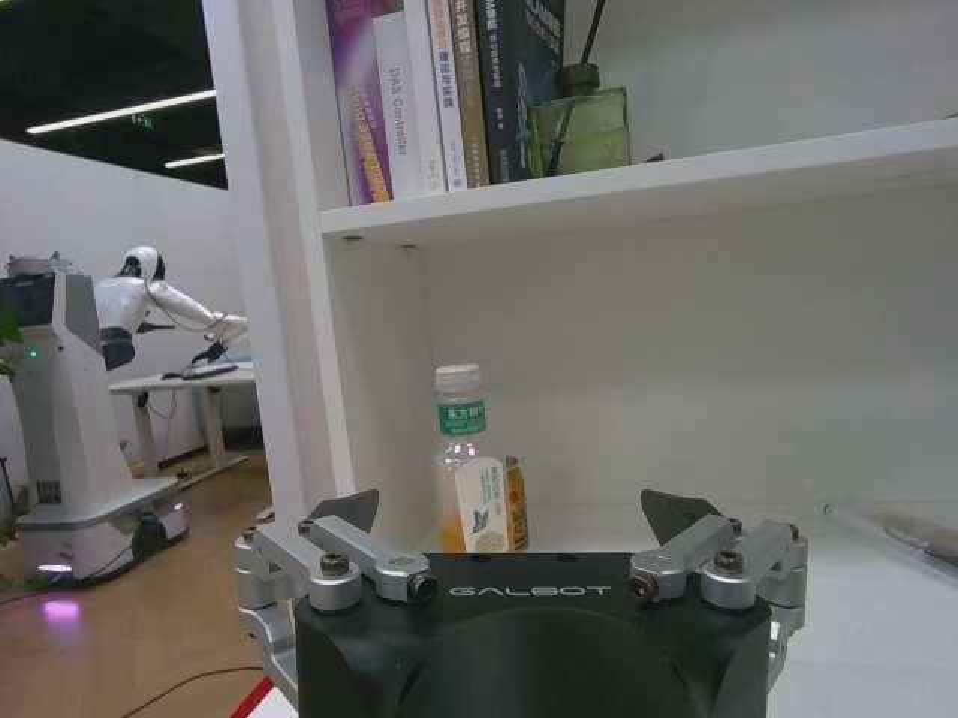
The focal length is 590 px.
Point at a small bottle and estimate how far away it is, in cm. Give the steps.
Location: (470, 471)
Edges: (432, 463), (499, 456)
Size in the image = sqrt((499 - 432)**2 + (463 - 456)**2) = 67 px
True size ~ 5.9 cm
Distance = focal length * true size / size in the image = 590 * 5.9 / 67 = 52.0 cm
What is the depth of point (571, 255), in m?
0.677
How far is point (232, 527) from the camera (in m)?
2.875
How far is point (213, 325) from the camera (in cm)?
286.2
